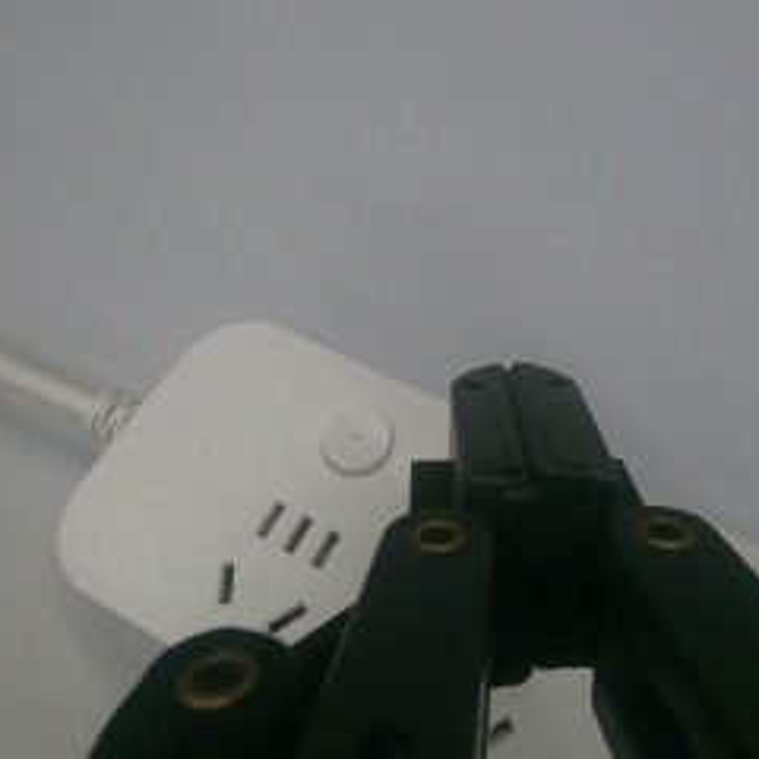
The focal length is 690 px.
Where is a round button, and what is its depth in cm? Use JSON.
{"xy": [355, 434], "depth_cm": 14.1}
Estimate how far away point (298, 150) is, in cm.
22.7
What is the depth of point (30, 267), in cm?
20.5
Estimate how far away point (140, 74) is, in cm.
24.8
